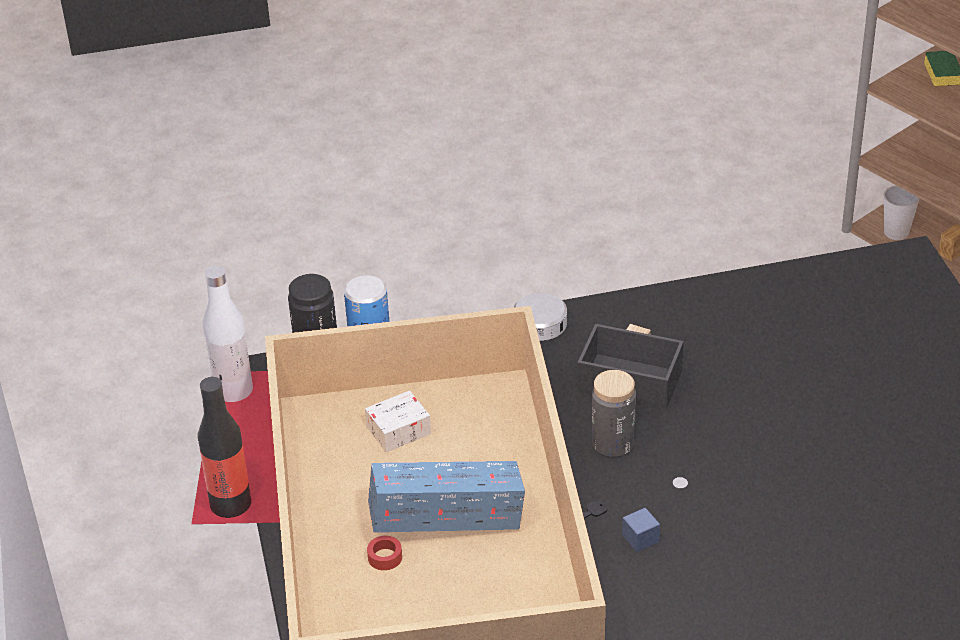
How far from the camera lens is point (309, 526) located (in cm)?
268.6

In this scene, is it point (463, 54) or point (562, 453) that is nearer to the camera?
point (562, 453)

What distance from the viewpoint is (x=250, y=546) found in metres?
3.513

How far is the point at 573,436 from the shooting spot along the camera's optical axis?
2.813 metres

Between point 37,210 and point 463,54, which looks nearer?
point 37,210

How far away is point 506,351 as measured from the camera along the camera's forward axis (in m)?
2.895

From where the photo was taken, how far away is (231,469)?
104.33 inches

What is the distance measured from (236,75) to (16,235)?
30.17 inches

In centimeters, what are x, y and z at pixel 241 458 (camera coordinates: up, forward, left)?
(-19.4, 265.7, 33.4)

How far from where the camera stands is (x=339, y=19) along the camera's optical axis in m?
4.918

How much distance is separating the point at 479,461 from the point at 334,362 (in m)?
0.322

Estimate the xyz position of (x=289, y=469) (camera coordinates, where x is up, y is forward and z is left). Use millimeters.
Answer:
(-219, 2774, 278)

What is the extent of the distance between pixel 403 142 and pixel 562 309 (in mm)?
1590

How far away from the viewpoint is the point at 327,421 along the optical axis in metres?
2.849

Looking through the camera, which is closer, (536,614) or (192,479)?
(536,614)

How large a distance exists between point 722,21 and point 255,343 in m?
1.629

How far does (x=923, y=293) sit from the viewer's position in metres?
3.037
